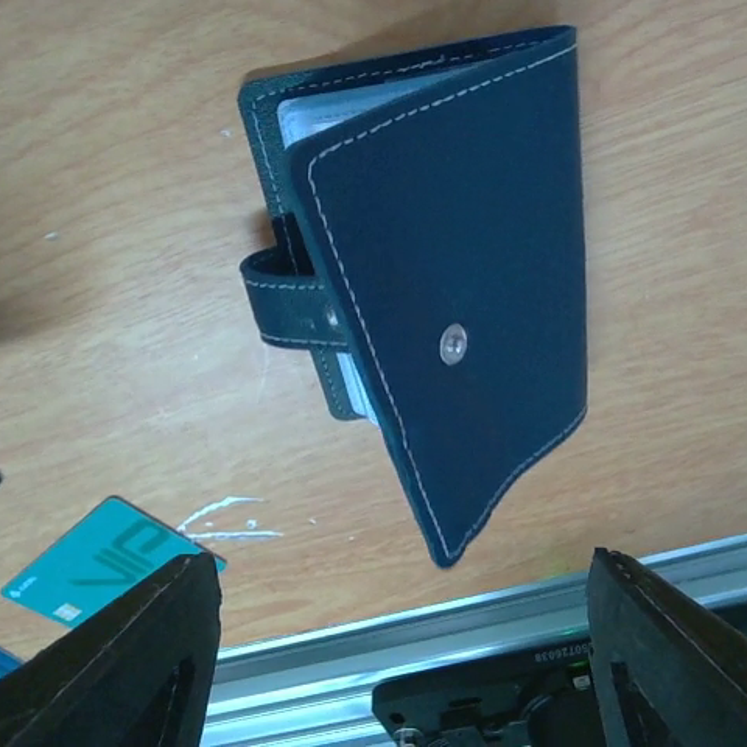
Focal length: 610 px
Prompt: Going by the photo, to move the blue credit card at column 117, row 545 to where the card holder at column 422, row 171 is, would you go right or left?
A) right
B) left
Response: A) right

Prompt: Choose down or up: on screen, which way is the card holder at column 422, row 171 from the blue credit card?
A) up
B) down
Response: A) up

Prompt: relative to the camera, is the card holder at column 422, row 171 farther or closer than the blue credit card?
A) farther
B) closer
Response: B) closer

